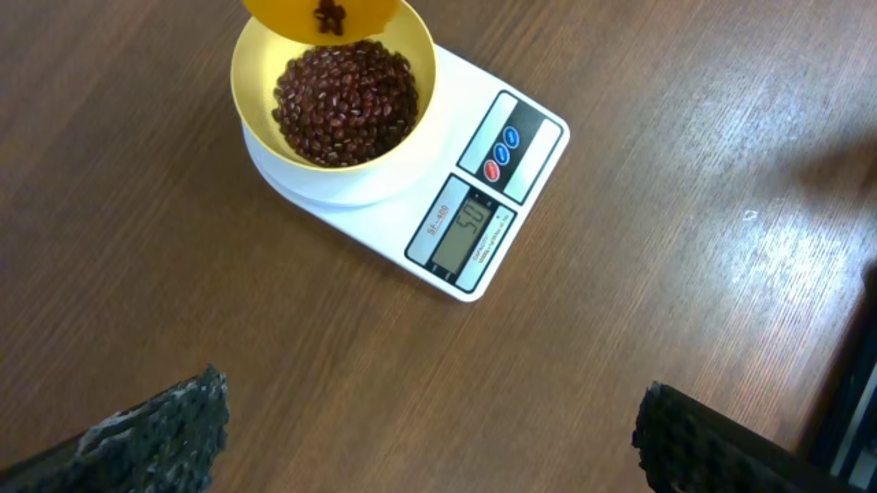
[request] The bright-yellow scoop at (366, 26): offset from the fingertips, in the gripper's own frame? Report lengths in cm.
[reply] Go 3.3 centimetres left, 7.4 centimetres up and 15.9 centimetres forward.
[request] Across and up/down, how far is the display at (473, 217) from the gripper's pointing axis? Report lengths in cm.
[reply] To center the display at (473, 217) on the tool axis, the gripper moves 2.4 centimetres right and 4.7 centimetres down.
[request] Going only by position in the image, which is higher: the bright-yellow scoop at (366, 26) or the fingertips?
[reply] The bright-yellow scoop at (366, 26) is higher in the image.
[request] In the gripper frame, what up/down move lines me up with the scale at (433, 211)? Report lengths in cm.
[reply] The up/down move of the end effector in its own frame that lines it up with the scale at (433, 211) is 4.2 centimetres down.
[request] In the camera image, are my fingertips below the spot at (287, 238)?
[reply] Yes.
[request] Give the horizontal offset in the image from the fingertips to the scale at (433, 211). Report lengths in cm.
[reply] Around 0.4 centimetres left.
